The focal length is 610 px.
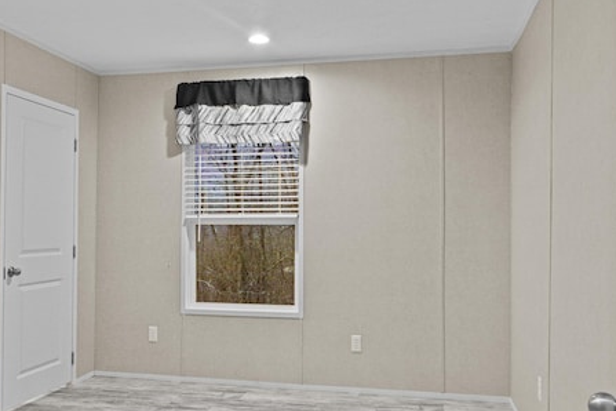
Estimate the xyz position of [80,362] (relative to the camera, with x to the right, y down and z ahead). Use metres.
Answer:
(-1.83, 1.26, 4.73)

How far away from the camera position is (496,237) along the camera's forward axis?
173 inches

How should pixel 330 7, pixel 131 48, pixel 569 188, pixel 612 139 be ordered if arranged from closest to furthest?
pixel 612 139
pixel 569 188
pixel 330 7
pixel 131 48

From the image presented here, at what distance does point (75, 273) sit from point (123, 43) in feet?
5.87

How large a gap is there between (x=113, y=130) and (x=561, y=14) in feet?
11.5

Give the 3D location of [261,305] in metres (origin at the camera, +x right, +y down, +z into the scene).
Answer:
(-0.38, 0.80, 4.80)

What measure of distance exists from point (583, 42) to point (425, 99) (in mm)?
2031

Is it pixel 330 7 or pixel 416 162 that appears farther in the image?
pixel 416 162

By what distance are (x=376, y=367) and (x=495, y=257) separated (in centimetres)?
118

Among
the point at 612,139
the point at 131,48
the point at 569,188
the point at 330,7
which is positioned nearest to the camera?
the point at 612,139

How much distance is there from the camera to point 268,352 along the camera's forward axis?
4680mm

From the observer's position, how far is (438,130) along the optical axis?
4492 millimetres

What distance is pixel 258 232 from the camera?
4810 mm

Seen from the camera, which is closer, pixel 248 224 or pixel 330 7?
pixel 330 7

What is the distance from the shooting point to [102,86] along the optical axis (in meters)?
5.06

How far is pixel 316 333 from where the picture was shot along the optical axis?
4.60 meters

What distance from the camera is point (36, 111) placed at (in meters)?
4.19

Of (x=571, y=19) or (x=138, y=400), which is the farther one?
(x=138, y=400)

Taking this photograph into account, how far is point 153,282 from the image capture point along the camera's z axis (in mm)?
4881

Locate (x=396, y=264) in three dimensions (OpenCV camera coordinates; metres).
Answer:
(0.65, 0.44, 4.50)

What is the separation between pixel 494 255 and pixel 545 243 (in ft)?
4.03

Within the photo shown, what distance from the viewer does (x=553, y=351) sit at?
9.76 ft

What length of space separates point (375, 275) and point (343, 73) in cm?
154
